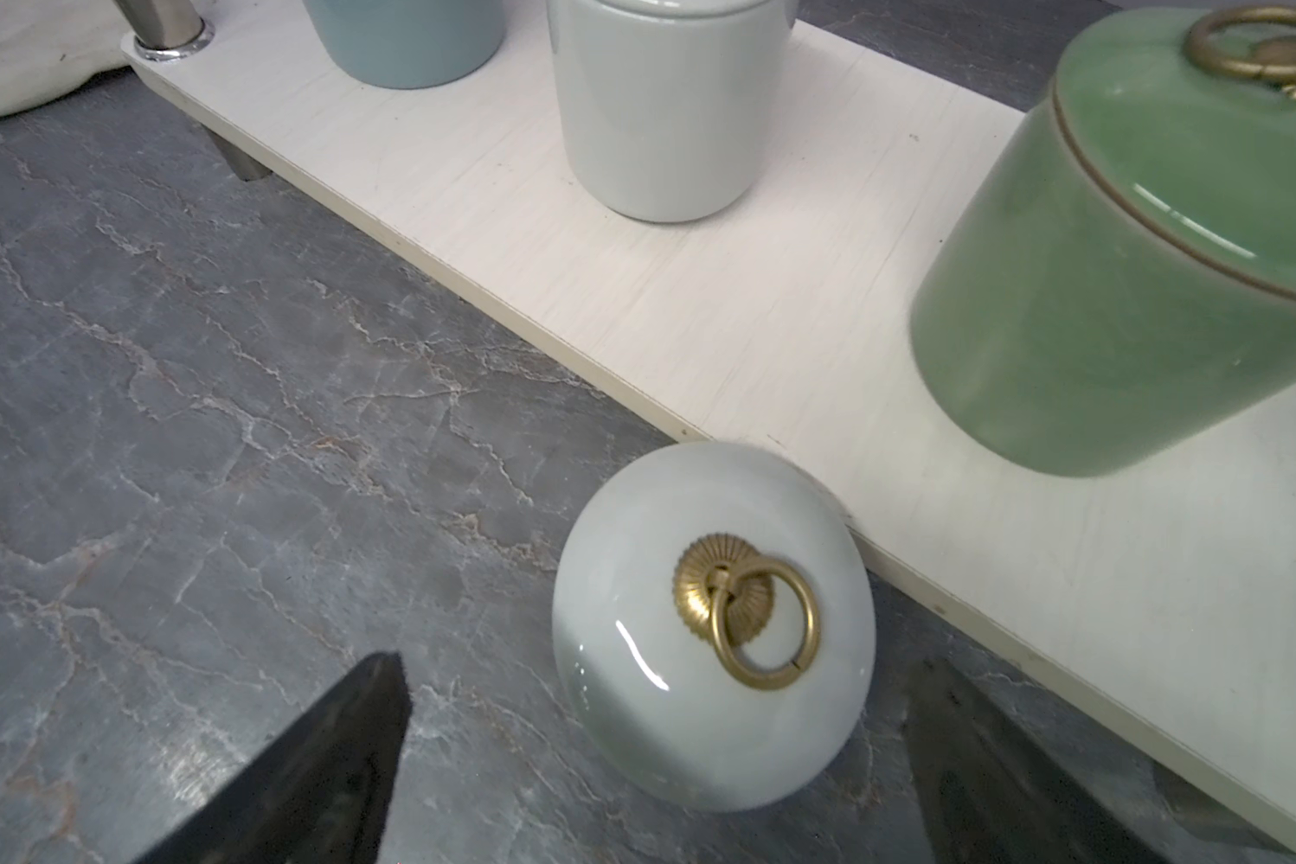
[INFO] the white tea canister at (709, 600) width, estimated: 7.3 centimeters
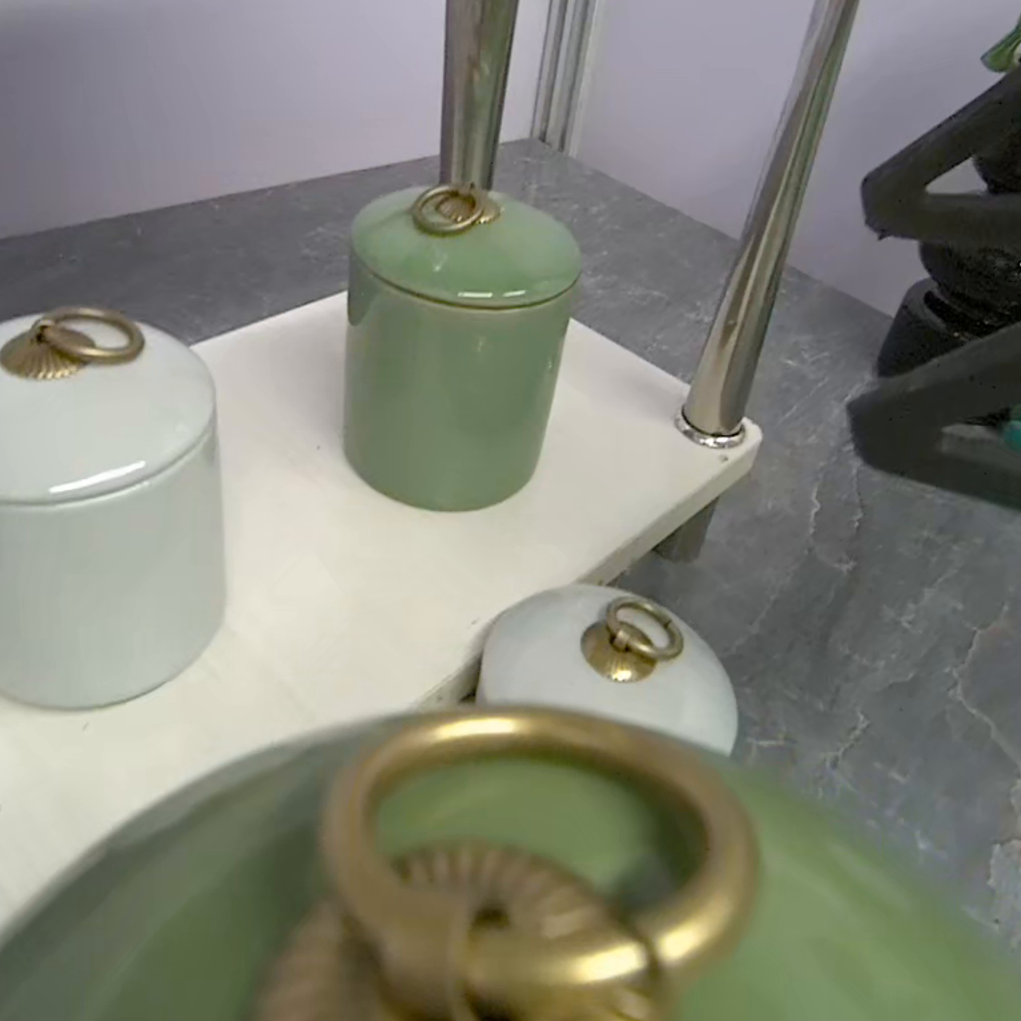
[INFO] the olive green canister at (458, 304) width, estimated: 7.3 centimeters
